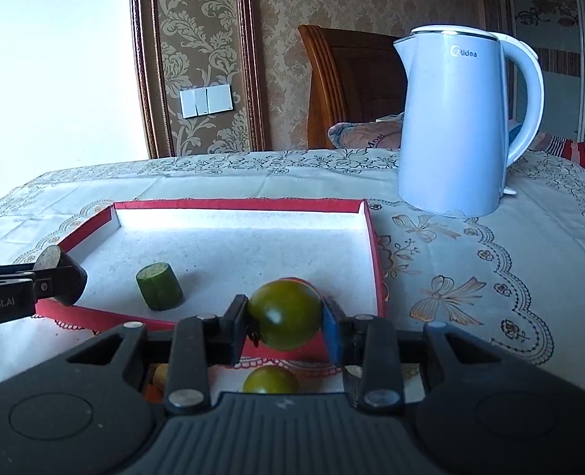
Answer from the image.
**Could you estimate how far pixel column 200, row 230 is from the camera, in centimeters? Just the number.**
37.5

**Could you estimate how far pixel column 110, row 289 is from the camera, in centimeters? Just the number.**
28.6

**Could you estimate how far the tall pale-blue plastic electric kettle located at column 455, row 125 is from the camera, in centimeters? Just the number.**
34.2

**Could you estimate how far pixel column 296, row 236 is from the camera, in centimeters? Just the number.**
35.1

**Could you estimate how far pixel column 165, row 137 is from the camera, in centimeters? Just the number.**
95.2

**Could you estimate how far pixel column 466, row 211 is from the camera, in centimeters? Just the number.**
37.4

